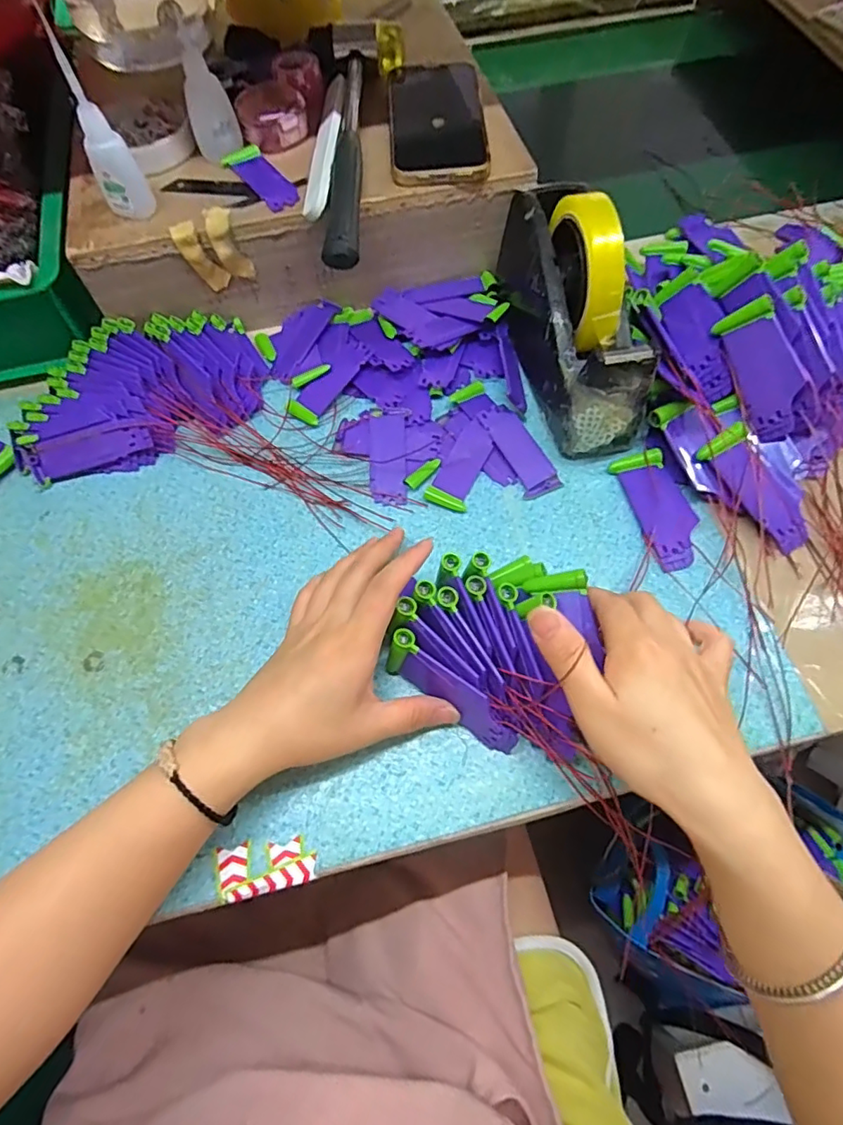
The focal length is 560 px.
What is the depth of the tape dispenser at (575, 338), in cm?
40.2
